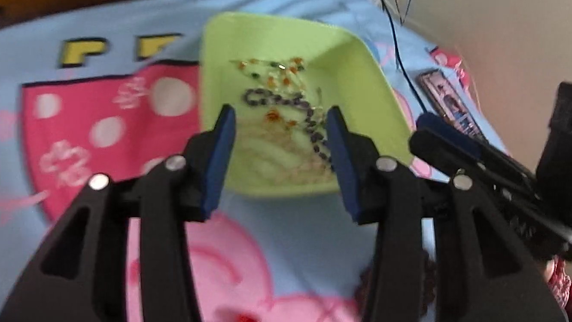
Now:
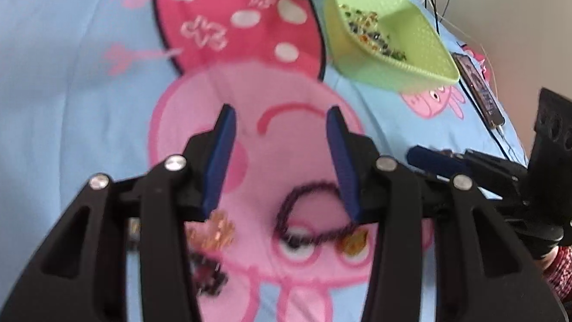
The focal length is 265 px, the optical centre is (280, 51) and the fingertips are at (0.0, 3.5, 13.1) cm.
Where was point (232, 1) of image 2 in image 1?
[97, 102]
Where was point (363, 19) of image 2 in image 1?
[280, 76]
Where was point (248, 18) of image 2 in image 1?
[113, 127]
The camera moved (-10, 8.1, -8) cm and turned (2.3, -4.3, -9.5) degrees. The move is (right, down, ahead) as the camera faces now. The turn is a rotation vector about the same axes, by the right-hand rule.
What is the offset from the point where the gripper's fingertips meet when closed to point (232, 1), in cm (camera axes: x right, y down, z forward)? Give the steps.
Same point in image 1: (97, 102)
Lens distortion: too large to triangulate
Depth by eye ≈ 27.8 cm
Right of the camera ≈ -5.2 cm
Down from the camera ≈ -5.4 cm
From the fingertips = (right, down, depth) - fingertips = (-5.2, -5.4, 27.8) - (0.0, 3.5, 13.1) = (-5.2, -8.9, 14.7) cm
Would the fingertips close on that exact spot? no
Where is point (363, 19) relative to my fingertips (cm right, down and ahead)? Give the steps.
Same point in image 1: (280, 76)
Lens distortion: small
With the camera's turn undone = (280, 76) rotated by (-2.3, 4.3, 9.5) degrees = (295, 88)
Shift in y = 88 - 19 = 69 px
Pixels from centre = 88 - 51 = 37 px
Depth = (focal length · move down - pixels from centre · move ahead) / shift = (265 · 8.1 - 37 · (-8)) / 69 = (2146.5 - (-296)) / 69 = 2442.5 / 69 = 35.4 cm
Right of the camera ≈ 11.6 cm
Down from the camera ≈ -4.4 cm
From the fingertips = (right, down, depth) - fingertips = (11.6, -4.4, 35.4) - (0.0, 3.5, 13.1) = (11.6, -7.9, 22.3) cm
Would the fingertips close on that exact spot? no
